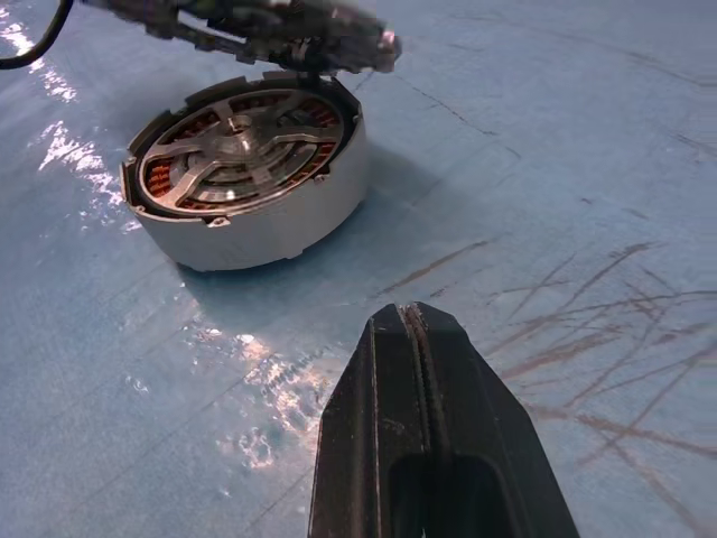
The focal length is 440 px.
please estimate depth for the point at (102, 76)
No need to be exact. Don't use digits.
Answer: thirty-two centimetres
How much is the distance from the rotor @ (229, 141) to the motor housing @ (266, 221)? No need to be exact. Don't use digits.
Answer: five centimetres
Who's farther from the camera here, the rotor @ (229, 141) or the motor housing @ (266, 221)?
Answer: the rotor
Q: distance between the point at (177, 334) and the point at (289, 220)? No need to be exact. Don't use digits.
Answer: six centimetres
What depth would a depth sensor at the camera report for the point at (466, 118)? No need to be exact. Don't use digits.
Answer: twenty-one centimetres
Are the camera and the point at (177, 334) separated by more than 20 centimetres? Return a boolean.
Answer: false
